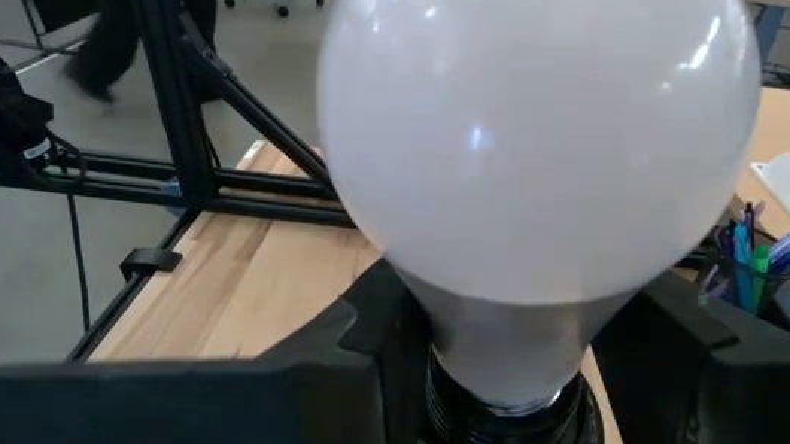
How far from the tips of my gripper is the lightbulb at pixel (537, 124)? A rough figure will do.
About 6 centimeters.
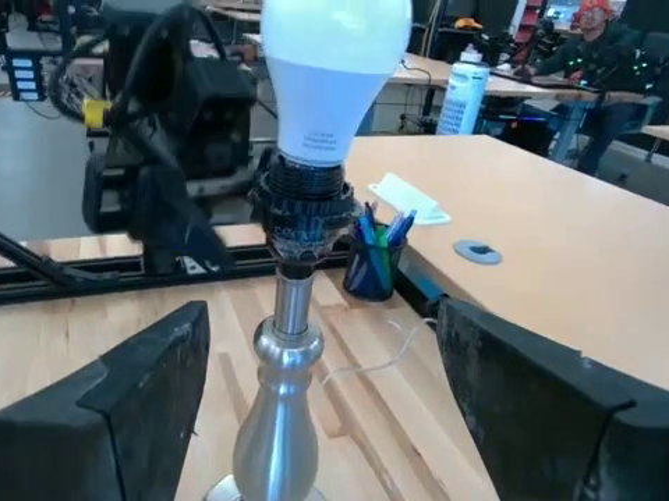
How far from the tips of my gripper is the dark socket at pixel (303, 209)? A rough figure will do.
About 9 centimeters.
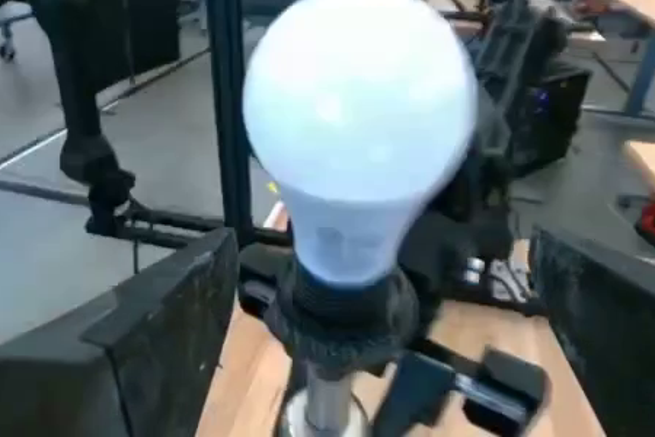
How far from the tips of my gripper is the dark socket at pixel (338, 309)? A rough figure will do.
About 8 centimeters.
